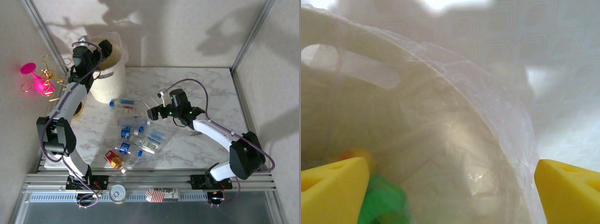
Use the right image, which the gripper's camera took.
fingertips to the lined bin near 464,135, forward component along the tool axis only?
around 102 millimeters
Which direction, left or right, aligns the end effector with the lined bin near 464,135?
right
